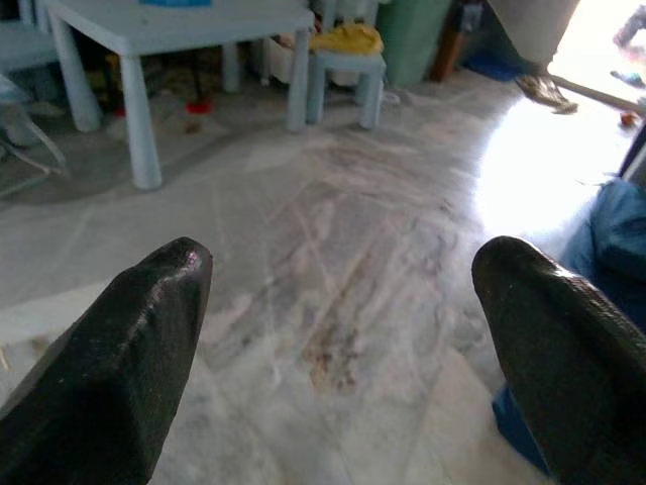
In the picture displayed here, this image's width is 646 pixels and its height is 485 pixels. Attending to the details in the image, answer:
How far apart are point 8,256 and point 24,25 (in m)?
0.787

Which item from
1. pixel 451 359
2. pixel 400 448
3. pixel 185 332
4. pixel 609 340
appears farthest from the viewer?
pixel 451 359

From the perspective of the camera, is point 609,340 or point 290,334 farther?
point 290,334

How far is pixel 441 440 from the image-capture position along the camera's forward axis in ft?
2.785

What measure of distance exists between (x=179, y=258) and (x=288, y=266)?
1011 mm

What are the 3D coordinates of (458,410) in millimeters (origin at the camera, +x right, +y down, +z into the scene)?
(297, 379, 895)

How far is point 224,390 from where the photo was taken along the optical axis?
0.850m

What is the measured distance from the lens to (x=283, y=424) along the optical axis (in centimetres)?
82.2

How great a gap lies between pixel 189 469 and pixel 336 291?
50.8 cm

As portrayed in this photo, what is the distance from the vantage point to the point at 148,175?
3.888 ft

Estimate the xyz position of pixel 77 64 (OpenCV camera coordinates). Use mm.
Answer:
(-740, -522, 1222)

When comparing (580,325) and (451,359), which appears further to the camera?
(451,359)

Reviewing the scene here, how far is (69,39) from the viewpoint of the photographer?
3.866 feet

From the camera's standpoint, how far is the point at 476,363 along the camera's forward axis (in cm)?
97.9

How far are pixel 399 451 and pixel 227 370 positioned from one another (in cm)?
39.1

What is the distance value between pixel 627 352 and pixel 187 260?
3.21 inches

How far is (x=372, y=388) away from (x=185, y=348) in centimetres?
88.1

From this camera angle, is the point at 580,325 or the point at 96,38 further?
the point at 96,38

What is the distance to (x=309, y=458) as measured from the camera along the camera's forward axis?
79.0 cm

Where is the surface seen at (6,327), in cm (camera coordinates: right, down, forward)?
(-67.7, 19.1, 87.0)

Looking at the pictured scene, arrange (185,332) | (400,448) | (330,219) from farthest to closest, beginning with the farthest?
(330,219), (400,448), (185,332)

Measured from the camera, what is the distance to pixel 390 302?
3.483 ft

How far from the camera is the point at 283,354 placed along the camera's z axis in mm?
920
